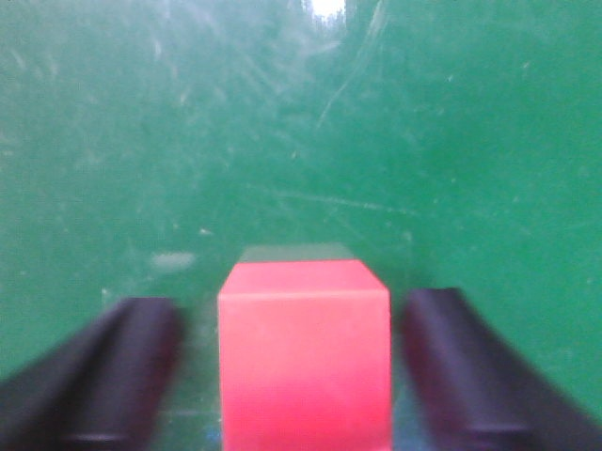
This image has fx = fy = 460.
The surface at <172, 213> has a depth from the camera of 0.126 m.
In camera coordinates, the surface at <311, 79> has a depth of 0.125 m.
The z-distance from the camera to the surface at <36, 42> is 0.123 m.
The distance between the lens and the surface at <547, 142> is 0.126 m.
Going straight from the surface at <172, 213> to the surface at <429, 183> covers 0.070 m.
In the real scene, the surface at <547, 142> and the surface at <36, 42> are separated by 0.139 m, point to point.
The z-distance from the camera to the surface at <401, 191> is 0.126 m.
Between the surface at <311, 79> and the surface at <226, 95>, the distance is 0.024 m.
